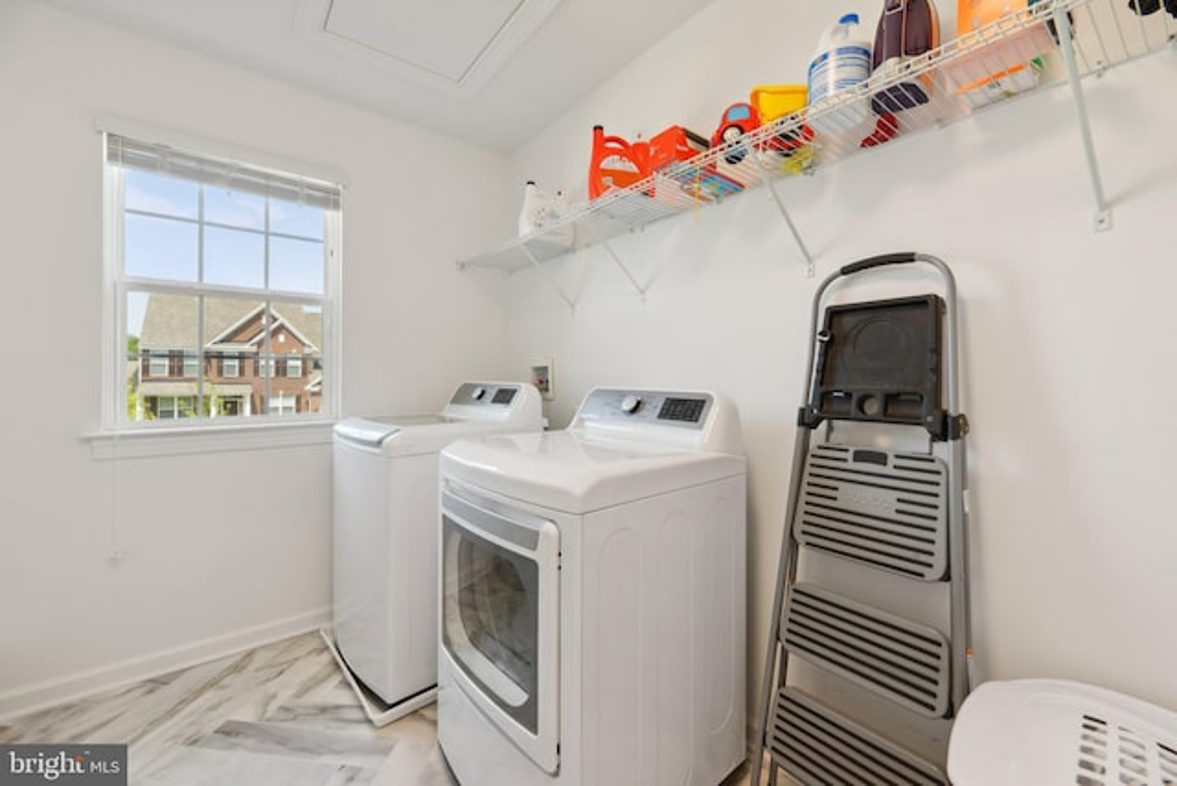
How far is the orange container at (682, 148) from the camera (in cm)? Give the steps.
Opposite edges: (649, 168), (708, 140)
True size ~ 20.9 cm
Size in pixels = sqrt((708 - 649)**2 + (168 - 140)**2) = 65 px
Focal length ~ 500 px
Depth = focal length * true size / size in pixels = 500 * 20.9 / 65 = 160.8 cm
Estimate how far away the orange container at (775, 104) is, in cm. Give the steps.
Opposite edges: (749, 102), (807, 102)
True size ~ 15.4 cm
Size in pixels = 807 - 749 = 58 px
Depth = focal length * true size / size in pixels = 500 * 15.4 / 58 = 132.8 cm
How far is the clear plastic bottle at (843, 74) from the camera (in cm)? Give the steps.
Opposite edges: (843, 14), (843, 137)
True size ~ 29.0 cm
Size in pixels = 137 - 14 = 123 px
Depth = focal length * true size / size in pixels = 500 * 29.0 / 123 = 117.9 cm
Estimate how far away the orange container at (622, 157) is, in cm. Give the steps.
Opposite edges: (595, 125), (595, 200)
True size ~ 27.4 cm
Size in pixels = 200 - 125 = 75 px
Depth = focal length * true size / size in pixels = 500 * 27.4 / 75 = 182.7 cm
